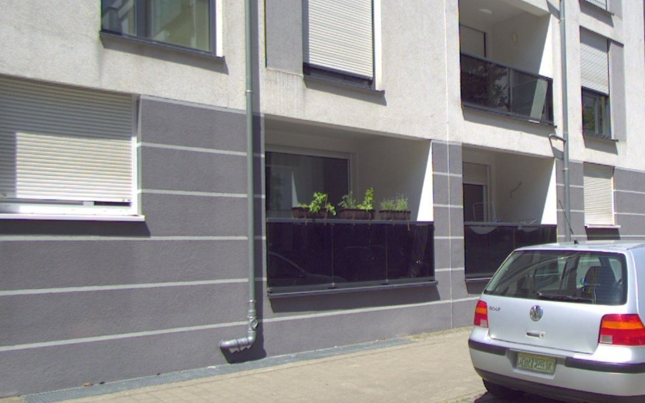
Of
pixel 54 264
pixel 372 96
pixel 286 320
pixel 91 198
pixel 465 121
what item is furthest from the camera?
pixel 465 121

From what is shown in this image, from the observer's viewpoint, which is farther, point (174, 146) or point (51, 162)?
point (174, 146)

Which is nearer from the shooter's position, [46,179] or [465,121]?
[46,179]

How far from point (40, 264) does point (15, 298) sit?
1.23ft

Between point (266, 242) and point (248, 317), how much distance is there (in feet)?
3.03

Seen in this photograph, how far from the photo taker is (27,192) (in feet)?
20.8

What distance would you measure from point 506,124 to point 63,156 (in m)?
7.42

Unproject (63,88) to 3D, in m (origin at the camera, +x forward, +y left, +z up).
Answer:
(6.64, 2.68, 1.13)

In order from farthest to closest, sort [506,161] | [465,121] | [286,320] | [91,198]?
[506,161]
[465,121]
[286,320]
[91,198]

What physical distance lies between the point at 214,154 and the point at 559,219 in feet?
24.5

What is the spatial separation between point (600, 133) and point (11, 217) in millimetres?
11561

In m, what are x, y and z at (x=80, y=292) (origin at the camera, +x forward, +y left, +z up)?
(6.38, 2.45, -0.91)

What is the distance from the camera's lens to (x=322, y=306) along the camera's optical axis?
816 cm

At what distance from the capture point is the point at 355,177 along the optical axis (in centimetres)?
1122

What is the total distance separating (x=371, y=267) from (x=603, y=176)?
715 centimetres

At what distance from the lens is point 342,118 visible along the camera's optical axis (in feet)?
28.2

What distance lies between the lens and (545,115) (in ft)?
39.5

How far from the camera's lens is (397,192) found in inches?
407

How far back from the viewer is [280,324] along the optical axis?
772 cm

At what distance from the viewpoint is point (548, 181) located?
39.4 ft

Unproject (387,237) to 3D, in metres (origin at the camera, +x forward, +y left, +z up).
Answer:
(8.95, -0.98, -0.52)

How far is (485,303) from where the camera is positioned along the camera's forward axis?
5152 millimetres

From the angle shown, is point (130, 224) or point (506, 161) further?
point (506, 161)
